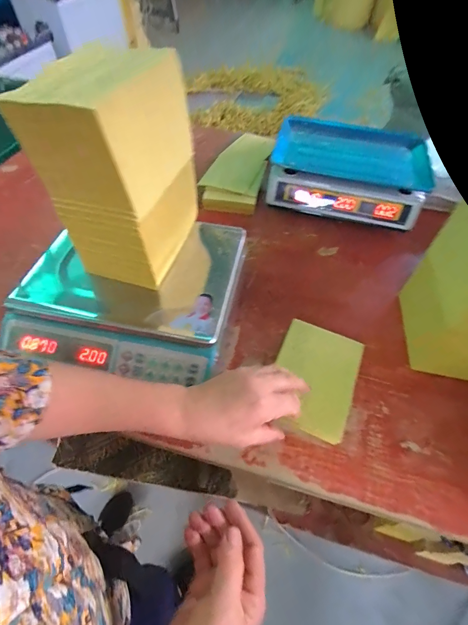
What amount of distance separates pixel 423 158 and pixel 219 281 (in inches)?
21.90

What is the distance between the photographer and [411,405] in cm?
45.0

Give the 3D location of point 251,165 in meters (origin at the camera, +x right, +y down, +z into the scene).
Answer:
(0.045, -0.371, 0.785)

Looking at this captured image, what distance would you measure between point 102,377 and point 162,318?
11.5cm

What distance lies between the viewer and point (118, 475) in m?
0.847

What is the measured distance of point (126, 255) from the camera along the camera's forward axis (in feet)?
1.306

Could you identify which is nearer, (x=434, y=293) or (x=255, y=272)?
(x=434, y=293)

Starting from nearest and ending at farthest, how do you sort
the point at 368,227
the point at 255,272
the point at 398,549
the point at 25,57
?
the point at 255,272
the point at 368,227
the point at 398,549
the point at 25,57

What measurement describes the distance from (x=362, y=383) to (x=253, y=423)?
232 millimetres

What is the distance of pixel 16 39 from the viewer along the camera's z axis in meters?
1.402

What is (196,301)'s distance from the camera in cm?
42.5

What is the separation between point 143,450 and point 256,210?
0.712 meters

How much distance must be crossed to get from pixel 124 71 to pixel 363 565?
1369mm

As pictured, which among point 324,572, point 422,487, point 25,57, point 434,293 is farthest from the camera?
point 25,57

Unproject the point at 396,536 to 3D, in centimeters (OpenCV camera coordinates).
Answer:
(39.1, 53.8, 74.6)

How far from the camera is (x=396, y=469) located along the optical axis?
1.318 ft

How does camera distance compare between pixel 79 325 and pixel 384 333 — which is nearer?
pixel 79 325

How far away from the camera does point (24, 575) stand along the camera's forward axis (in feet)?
0.609

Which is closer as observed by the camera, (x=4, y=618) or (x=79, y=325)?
(x=4, y=618)

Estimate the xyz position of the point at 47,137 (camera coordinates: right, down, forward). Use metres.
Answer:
(-0.203, -0.191, 0.338)

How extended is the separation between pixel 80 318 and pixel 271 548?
104.1cm

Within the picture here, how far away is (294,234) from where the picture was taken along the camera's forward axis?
664mm

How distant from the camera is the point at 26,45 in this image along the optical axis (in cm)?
146.6
